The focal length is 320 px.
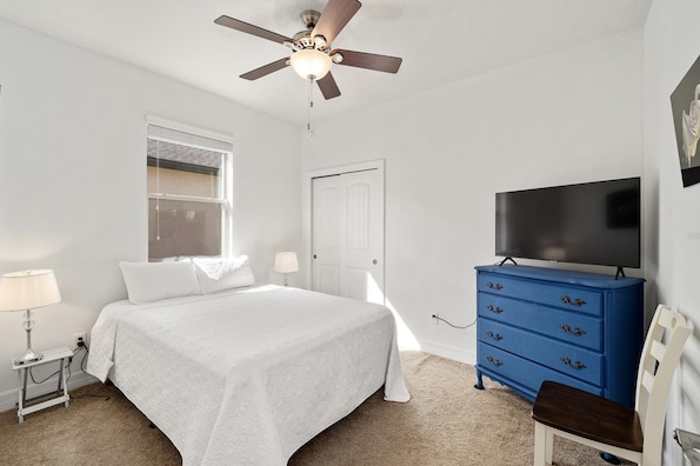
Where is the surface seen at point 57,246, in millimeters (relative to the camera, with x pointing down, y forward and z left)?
(106, 2554, 2299)

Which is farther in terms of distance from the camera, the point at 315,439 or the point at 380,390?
the point at 380,390

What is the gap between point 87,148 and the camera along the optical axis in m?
2.72

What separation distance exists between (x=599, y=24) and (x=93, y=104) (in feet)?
13.0

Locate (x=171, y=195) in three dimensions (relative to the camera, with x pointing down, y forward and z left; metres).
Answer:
(-0.38, 3.31, 1.82)

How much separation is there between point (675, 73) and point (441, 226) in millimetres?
1957

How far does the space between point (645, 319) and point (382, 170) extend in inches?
103

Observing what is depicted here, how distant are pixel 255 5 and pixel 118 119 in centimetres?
170

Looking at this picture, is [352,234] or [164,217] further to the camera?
[352,234]

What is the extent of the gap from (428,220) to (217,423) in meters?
2.58

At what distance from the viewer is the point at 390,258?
3.70 meters

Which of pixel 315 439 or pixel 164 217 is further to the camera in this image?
pixel 164 217

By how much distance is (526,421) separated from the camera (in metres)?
2.13

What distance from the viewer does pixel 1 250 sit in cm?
230

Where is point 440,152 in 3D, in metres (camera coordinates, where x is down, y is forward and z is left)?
(-0.82, 3.29, -0.93)

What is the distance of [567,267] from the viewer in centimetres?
251

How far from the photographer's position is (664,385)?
1.25m

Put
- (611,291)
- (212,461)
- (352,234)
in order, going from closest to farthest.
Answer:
(212,461)
(611,291)
(352,234)

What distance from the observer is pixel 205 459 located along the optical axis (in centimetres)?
144

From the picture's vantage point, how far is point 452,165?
126 inches

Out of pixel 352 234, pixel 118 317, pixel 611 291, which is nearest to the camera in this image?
pixel 611 291

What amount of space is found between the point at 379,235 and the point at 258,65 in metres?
2.11

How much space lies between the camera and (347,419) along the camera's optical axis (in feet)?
7.19
